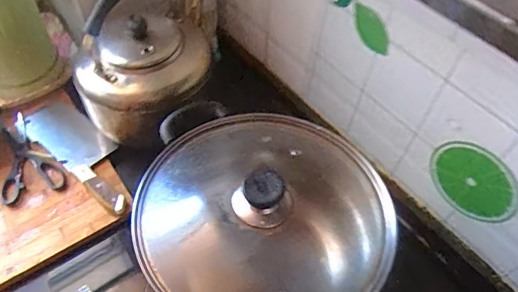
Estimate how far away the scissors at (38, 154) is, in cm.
80.3
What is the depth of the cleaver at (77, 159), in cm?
82.1
